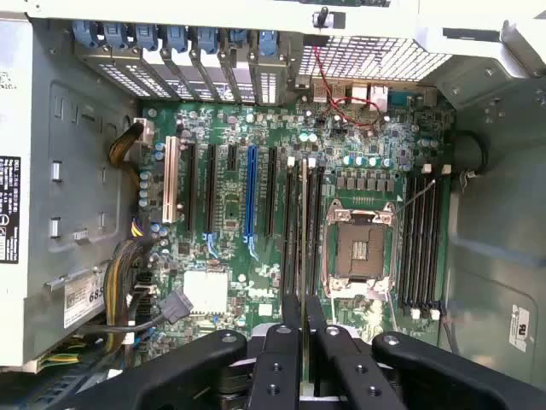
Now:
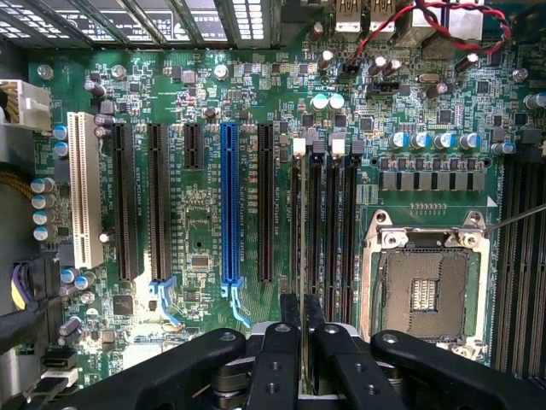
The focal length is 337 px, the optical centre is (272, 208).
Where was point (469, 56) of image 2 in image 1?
[385, 117]
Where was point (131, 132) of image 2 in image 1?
[197, 148]
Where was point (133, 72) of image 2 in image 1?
[201, 115]
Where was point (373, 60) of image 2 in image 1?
[333, 116]
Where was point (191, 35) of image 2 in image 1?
[235, 97]
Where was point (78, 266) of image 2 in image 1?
[164, 221]
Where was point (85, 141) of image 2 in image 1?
[174, 152]
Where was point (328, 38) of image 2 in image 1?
[310, 103]
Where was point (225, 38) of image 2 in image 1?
[254, 100]
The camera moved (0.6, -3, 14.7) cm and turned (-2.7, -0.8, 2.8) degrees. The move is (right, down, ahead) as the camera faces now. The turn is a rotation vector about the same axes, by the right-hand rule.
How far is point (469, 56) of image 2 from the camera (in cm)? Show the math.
Same point in image 1: (385, 117)
Lens distortion: small
Corrected for the turn = (385, 117) rotated by (2.7, 0.8, -2.8) degrees = (387, 94)
Disparity in x = 387 − 469 = -82 px
Pixels from centre = 387 − 272 = 115 px
Depth = (focal length × move right − pixels from centre × move ahead) ÷ disparity = (337 × 0.6 − 115 × 14.7) ÷ (-82) = (202.2 − 1690.5) ÷ (-82) = -1488.3 ÷ (-82) = 18.1 cm
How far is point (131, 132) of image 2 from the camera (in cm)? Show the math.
Same point in image 1: (197, 148)
Lens distortion: small
Corrected for the turn = (197, 148) rotated by (2.7, 0.8, -2.8) degrees = (198, 135)
Disparity in x = 198 − 131 = 67 px
Pixels from centre = 198 − 272 = -74 px
Depth = (focal length × move right − pixels from centre × move ahead) ÷ disparity = (337 × 0.6 − (-74) × 14.7) ÷ 67 = (202.2 − (-1087.8)) ÷ 67 = 1290 ÷ 67 = 19.3 cm
